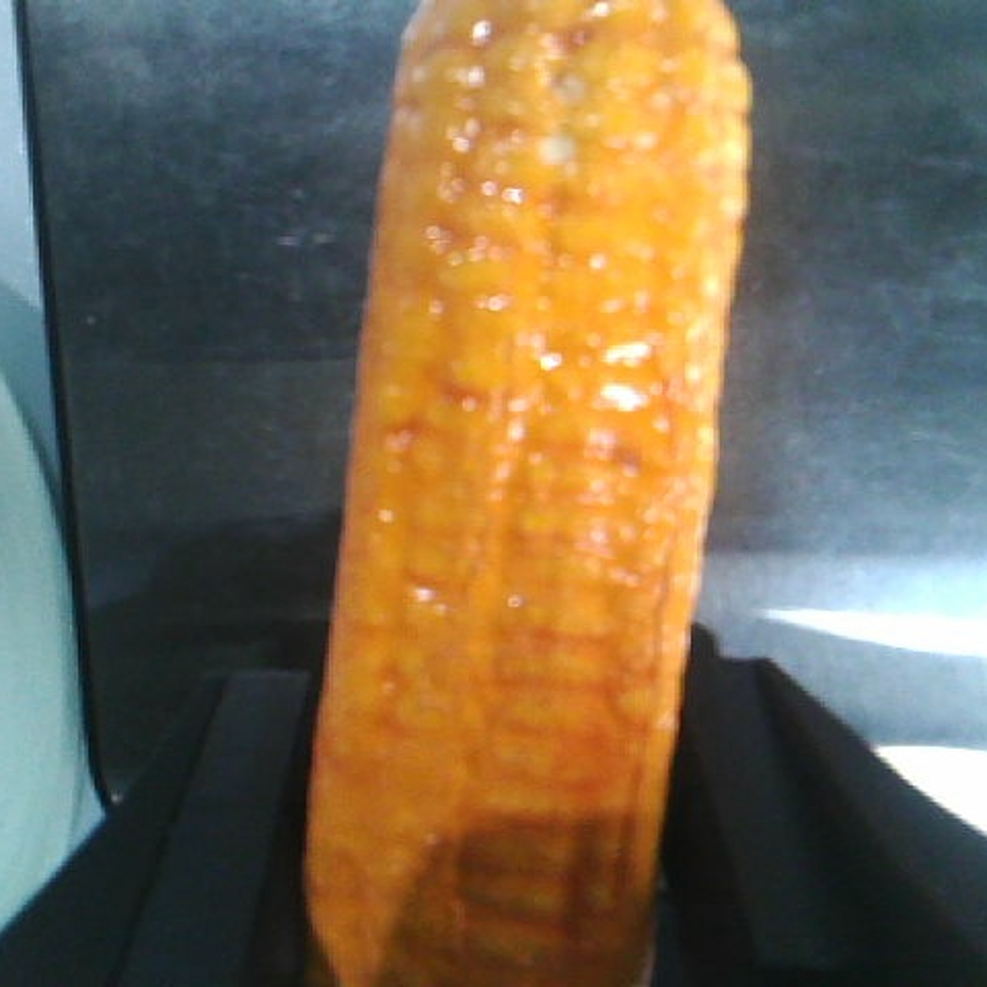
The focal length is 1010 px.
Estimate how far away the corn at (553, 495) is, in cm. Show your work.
Real span ~ 3.3 cm
Opposite edges: (350, 472), (707, 514)
Apparent span = sqrt((707 - 350)**2 + (514 - 472)**2) = 359 px
Distance from the camera = focal length * real span / apparent span = 1010 * 3.3 / 359 = 9.3 cm
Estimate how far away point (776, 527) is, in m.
0.128
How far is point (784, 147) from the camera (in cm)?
12.4
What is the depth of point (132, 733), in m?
0.139
